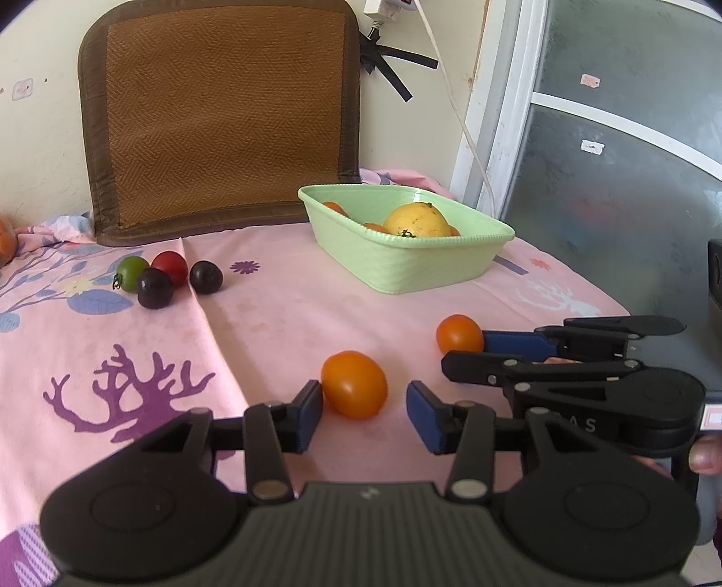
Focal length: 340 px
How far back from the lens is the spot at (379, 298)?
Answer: 25.9 cm.
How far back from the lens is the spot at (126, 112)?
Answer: 27.2 cm.
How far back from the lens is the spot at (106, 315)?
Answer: 18.6 cm.
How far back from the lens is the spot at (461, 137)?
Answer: 59.9 cm.
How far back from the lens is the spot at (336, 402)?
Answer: 15.2 cm.
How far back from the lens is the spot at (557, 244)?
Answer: 51.4 cm.
